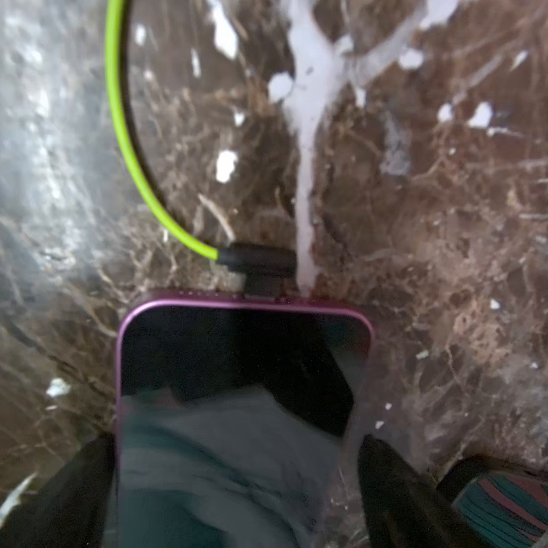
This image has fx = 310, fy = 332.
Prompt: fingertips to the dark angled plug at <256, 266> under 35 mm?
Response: nope

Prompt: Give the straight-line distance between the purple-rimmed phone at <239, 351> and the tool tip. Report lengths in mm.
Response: approximately 35 mm

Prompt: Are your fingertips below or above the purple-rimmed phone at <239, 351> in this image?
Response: below

